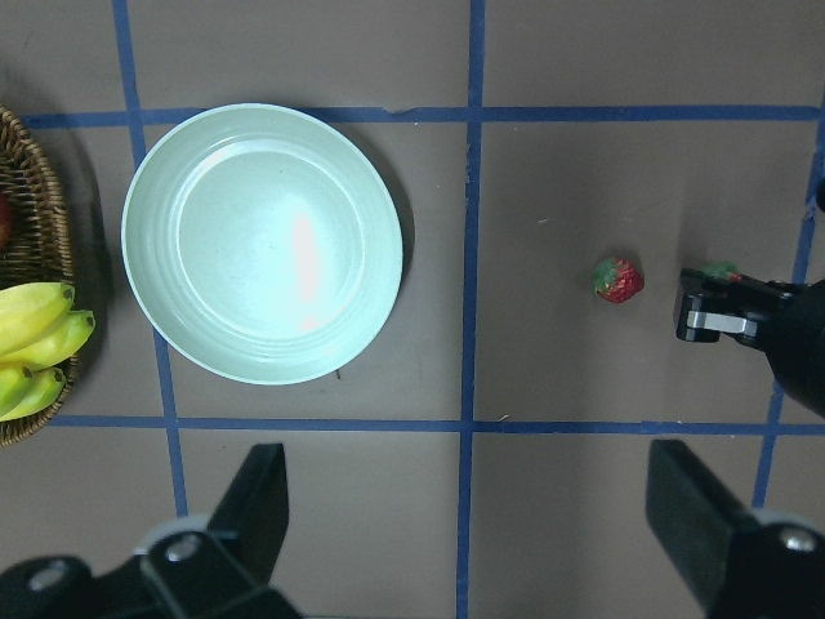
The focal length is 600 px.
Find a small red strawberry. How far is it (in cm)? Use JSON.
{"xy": [616, 280], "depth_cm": 41.6}
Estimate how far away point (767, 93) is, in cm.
40.5
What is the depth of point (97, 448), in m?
0.50
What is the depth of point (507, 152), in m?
0.42
